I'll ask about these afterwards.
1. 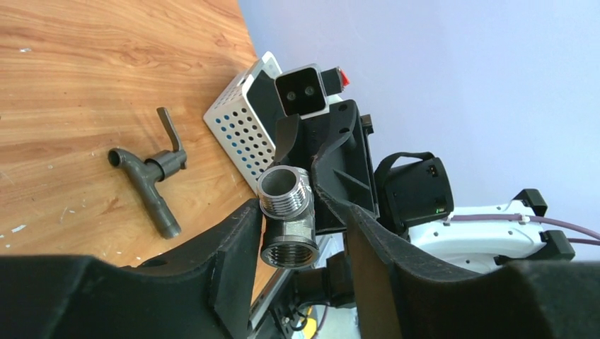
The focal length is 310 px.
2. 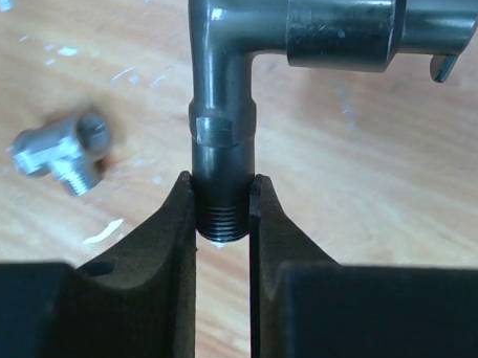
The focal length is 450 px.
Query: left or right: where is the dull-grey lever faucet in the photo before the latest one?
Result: left
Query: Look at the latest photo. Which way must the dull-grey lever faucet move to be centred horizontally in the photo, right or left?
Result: left
